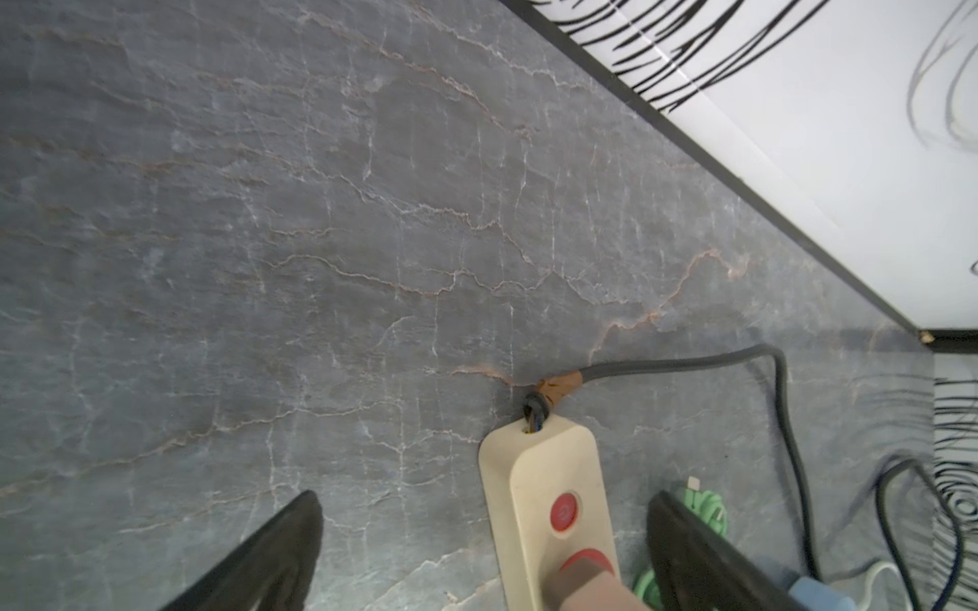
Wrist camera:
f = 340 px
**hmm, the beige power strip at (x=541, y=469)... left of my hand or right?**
Right.

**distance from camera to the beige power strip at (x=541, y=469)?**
Roughly 140 millimeters.

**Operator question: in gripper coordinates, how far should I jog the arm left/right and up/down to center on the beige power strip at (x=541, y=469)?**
23 millimeters right, 30 millimeters down.

